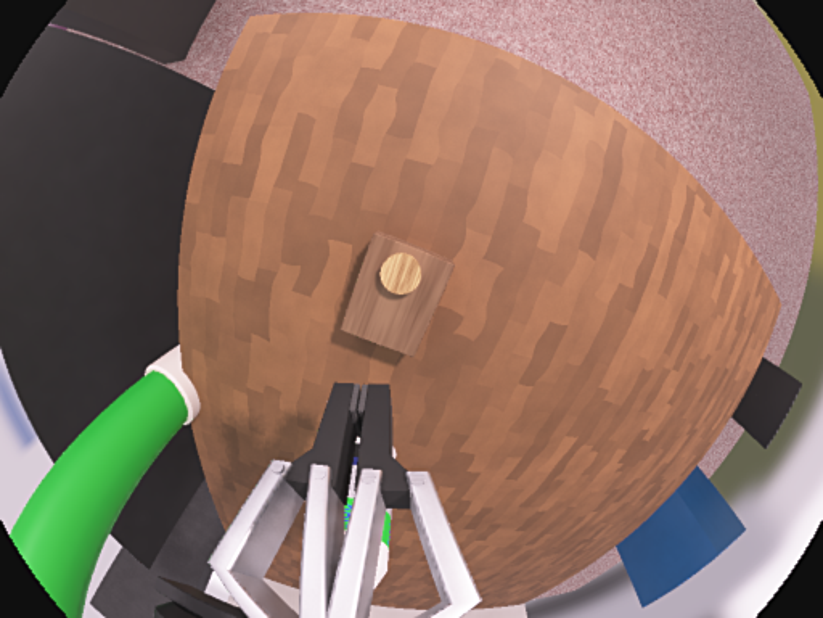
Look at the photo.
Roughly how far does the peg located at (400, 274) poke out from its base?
0.8 centimetres
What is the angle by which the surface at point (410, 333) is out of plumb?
90 deg
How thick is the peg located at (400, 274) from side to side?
2.7 centimetres
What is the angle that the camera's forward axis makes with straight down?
19 deg
